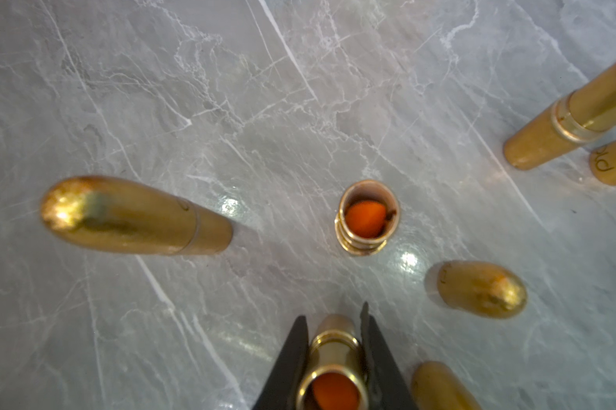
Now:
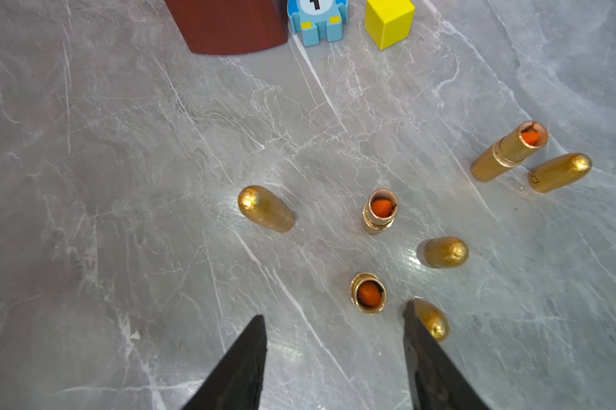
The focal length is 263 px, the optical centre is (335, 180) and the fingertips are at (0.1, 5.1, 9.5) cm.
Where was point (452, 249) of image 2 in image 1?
[499, 292]
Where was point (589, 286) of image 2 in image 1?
out of view
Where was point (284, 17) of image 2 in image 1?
out of view
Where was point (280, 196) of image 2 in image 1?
[209, 196]
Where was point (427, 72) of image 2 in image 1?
[434, 15]
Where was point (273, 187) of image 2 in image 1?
[200, 184]
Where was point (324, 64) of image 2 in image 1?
[285, 5]
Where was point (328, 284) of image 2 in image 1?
[283, 339]
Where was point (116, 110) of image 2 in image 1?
out of view
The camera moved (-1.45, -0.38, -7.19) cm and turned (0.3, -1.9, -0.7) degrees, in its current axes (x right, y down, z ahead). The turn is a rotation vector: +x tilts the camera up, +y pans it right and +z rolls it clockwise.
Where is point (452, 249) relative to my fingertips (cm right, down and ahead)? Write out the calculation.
In image 1: (499, 292)
Lens distortion: small
Without the rotation = (499, 292) rotated by (-0.3, 1.9, 0.7) degrees = (510, 298)
Parallax in x = 510 − 452 = 58 px
Pixels from centre = 510 − 335 = 175 px
Depth = (focal length × move right − pixels from centre × move ahead) / parallax = (263 × (-1.45) − 175 × (-7.19)) / 58 = (-381.35 − (-1258.25)) / 58 = 876.9 / 58 = 15.1 cm
Right of the camera ≈ 6.8 cm
Down from the camera ≈ 3.8 cm
Offset = (right, down, depth) − fingertips = (6.8, 3.8, 15.1) − (0.1, 5.1, 9.5) = (6.7, -1.3, 5.6) cm
Would the fingertips close on that exact spot? no
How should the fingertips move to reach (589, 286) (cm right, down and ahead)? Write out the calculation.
In image 1: out of view, so can't triangulate
Estimated depth ≈ 17.7 cm
Right of the camera ≈ 17.2 cm
Down from the camera ≈ 6.7 cm
Offset = (right, down, depth) − fingertips = (17.2, 6.7, 17.7) − (0.1, 5.1, 9.5) = (17.1, 1.6, 8.2) cm
Would the fingertips close on that exact spot? no
